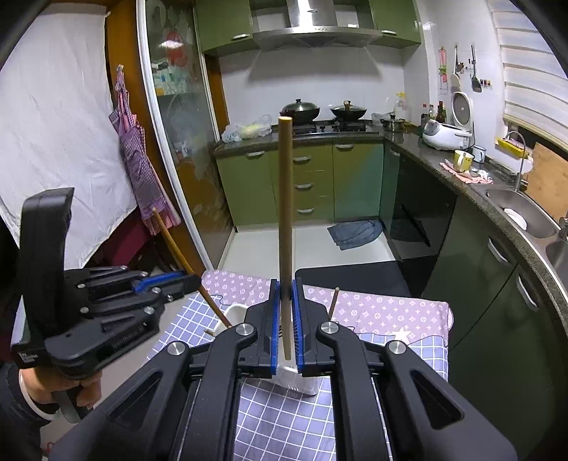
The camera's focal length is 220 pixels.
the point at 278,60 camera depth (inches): 58.0
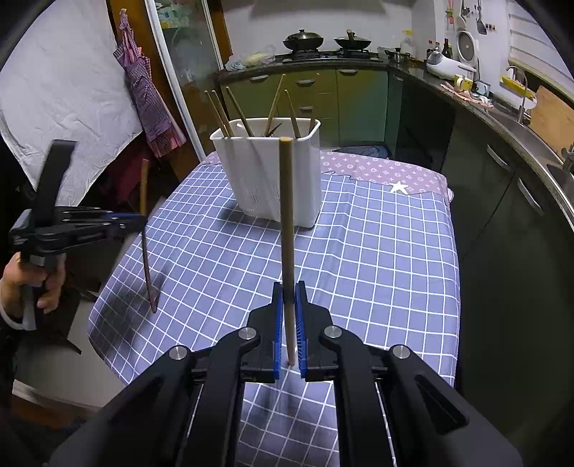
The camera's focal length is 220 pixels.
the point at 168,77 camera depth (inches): 31.9
